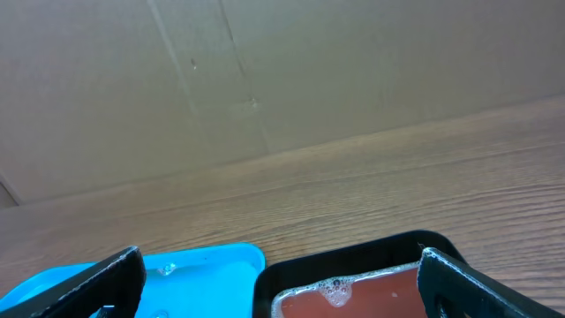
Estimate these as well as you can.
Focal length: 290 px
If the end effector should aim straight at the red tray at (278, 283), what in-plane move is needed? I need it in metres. Correction is 0.002 m to the left and 0.167 m down.
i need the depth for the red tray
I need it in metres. Roughly 0.293 m.
